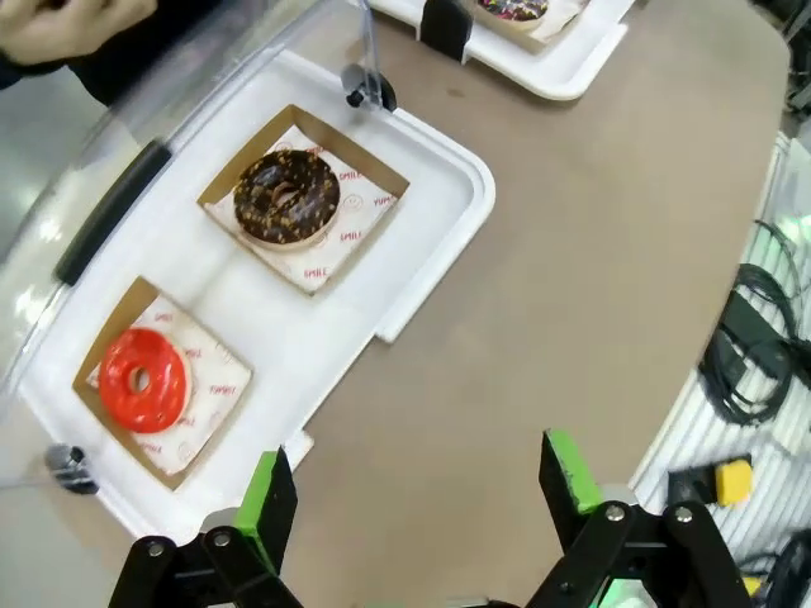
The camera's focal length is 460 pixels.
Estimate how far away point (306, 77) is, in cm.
40.7
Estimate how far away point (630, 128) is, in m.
0.43
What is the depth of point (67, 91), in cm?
146.6
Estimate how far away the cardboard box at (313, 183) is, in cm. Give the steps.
True span ≈ 13.2 cm
Edge pixels: (254, 256), (350, 139)
Span in pixels = sqrt((350 - 254)^2 + (256 - 139)^2) = 151 px
Depth = focal length * true span / span in pixels = 460 * 13.2 / 151 = 40.2 cm
